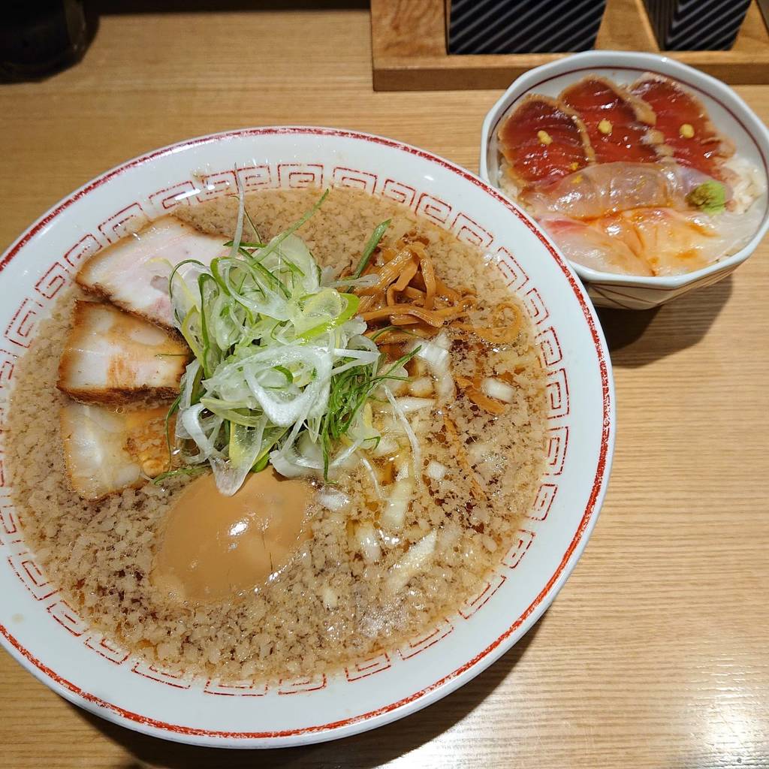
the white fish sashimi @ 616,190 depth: 33.2 cm
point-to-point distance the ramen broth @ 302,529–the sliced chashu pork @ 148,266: 11.1 cm
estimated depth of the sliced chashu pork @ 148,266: 30.9 cm
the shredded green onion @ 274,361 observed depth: 27.7 cm
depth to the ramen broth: 27.8 cm
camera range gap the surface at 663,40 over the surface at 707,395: 7.8 cm
